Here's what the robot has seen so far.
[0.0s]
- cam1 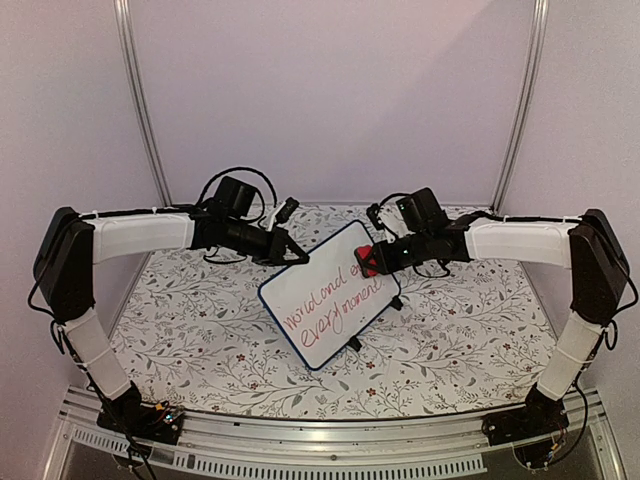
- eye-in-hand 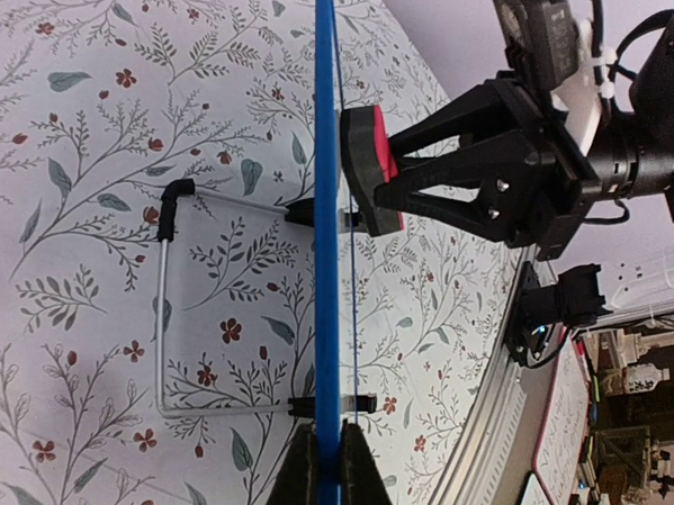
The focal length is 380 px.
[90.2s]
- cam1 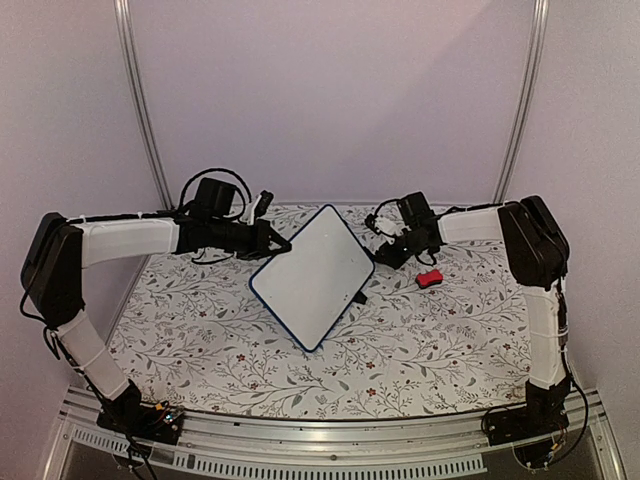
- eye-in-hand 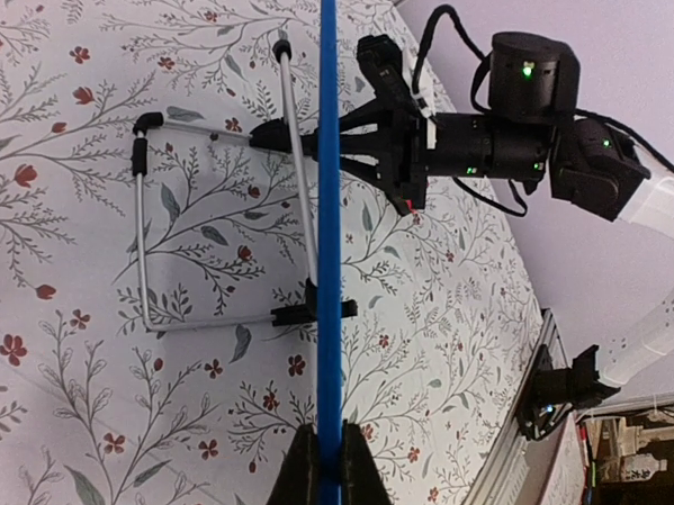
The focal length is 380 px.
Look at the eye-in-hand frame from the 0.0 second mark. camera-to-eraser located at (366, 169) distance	169 mm.
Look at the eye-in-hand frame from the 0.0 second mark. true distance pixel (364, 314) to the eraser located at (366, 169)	190 mm.
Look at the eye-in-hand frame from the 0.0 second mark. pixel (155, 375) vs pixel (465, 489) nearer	Pixel (155, 375).
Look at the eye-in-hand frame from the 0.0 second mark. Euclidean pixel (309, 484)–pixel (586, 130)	180 mm.
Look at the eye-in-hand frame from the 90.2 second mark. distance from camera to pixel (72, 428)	166 mm.
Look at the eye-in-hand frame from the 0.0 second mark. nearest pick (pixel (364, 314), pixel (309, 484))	Pixel (309, 484).
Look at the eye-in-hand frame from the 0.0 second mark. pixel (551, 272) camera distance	742 mm.
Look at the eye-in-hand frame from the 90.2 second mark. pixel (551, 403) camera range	534 mm.
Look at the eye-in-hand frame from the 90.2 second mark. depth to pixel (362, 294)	352 mm.
